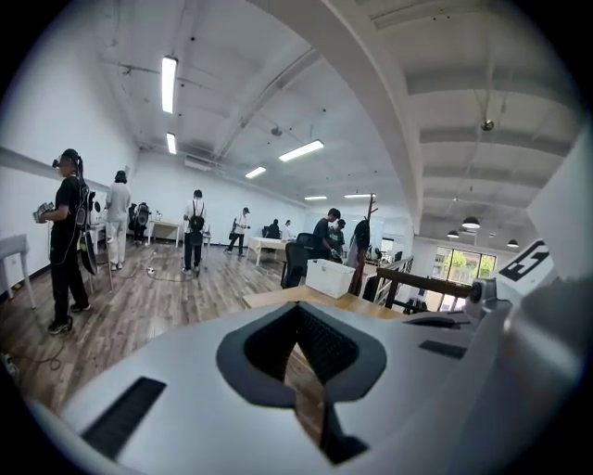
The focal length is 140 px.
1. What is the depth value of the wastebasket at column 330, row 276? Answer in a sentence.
The z-distance from the camera to the wastebasket at column 330, row 276 is 103 centimeters.
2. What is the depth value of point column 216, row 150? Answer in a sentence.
The z-distance from the camera to point column 216, row 150 is 394 centimeters.
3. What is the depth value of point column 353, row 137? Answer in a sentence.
The z-distance from the camera to point column 353, row 137 is 305 centimeters.
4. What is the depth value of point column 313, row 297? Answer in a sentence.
The z-distance from the camera to point column 313, row 297 is 95 centimeters.
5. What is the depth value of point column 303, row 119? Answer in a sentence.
The z-distance from the camera to point column 303, row 119 is 271 centimeters.
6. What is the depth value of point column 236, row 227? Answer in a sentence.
The z-distance from the camera to point column 236, row 227 is 464 centimeters.
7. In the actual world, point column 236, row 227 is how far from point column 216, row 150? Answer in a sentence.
Measured point to point, point column 236, row 227 and point column 216, row 150 are 277 centimeters apart.
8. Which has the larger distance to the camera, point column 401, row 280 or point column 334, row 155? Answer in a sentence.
Between point column 401, row 280 and point column 334, row 155, the more distant from the lens is point column 334, row 155.
